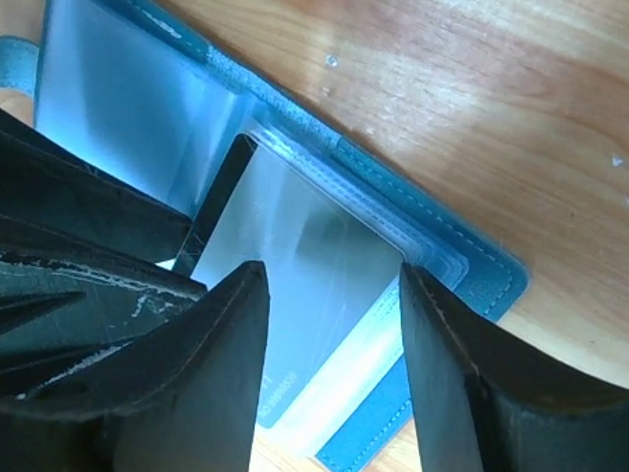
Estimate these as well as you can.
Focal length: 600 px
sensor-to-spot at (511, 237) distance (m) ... 0.138
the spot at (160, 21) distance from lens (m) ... 0.163
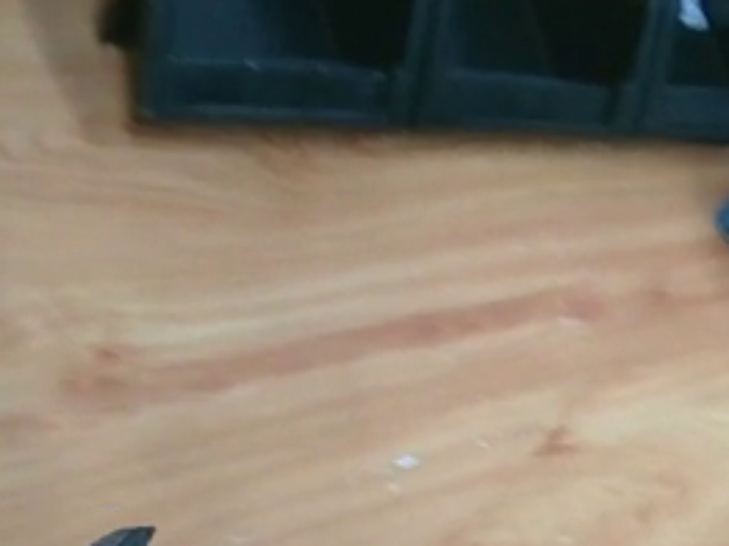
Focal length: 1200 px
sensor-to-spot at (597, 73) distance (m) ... 0.589
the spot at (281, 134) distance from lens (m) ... 0.533
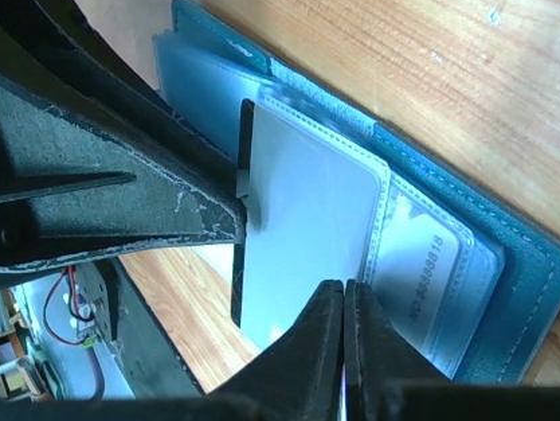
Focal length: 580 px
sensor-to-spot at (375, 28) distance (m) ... 0.132
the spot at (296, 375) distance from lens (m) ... 0.084
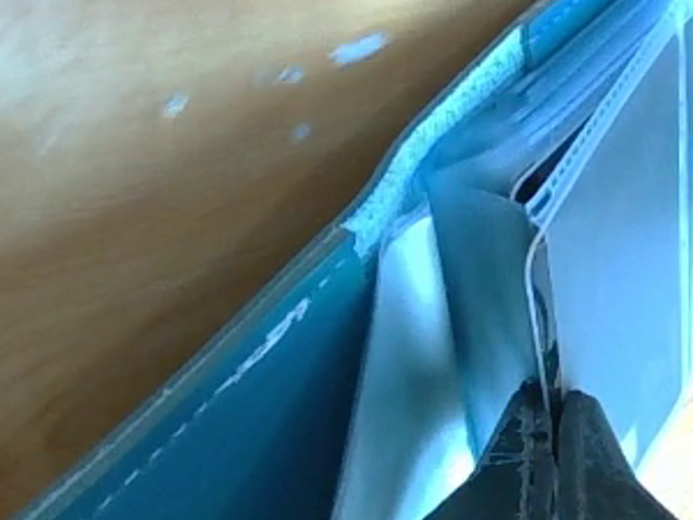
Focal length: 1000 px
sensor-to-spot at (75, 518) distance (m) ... 0.111
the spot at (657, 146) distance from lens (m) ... 0.158
